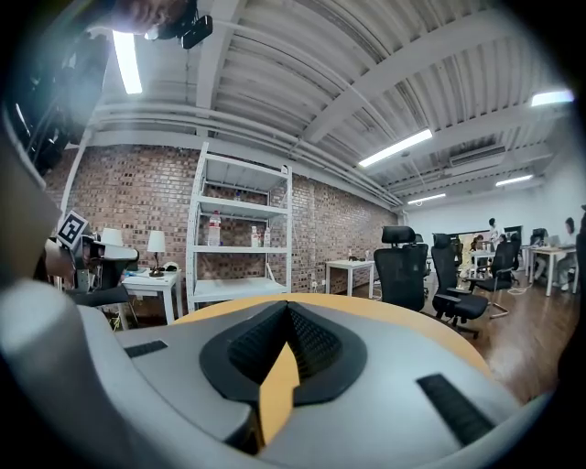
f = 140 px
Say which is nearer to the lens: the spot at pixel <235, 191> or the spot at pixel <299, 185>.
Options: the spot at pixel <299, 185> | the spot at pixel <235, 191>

the spot at pixel <235, 191>

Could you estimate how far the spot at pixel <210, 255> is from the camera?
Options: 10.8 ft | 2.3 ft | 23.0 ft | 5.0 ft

5.0 ft

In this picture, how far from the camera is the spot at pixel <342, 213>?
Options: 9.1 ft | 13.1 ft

9.1 ft

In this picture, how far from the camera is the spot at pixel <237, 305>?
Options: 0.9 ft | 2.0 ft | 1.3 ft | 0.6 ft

2.0 ft

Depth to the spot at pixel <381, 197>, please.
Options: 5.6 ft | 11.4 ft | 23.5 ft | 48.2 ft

11.4 ft

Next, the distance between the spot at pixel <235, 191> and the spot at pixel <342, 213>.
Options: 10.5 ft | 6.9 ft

6.9 ft

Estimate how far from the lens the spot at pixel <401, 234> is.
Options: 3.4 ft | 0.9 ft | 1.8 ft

3.4 ft

